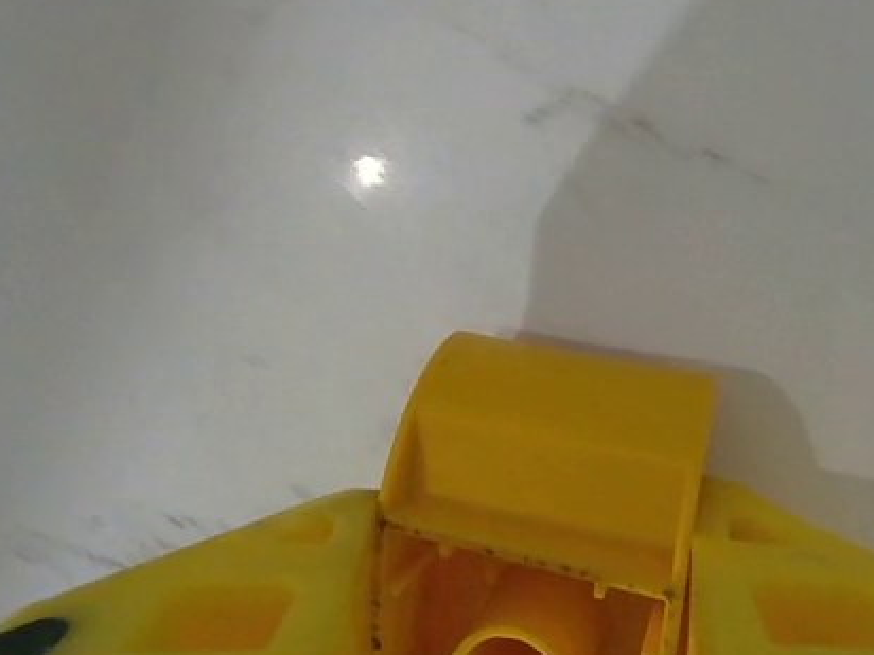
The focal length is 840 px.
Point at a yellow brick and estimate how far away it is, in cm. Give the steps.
Position in the image: (552, 463)
Endpoints: (385, 520), (688, 561)
Size in the image = sqrt((688 - 385)^2 + (561 - 520)^2) = 306 px
True size ≈ 3.0 cm
Distance from the camera = focal length * true size / size in the image = 840 * 3.0 / 306 = 8.2 cm
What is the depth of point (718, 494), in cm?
8.7
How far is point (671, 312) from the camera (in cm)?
10.0
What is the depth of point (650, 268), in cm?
10.1
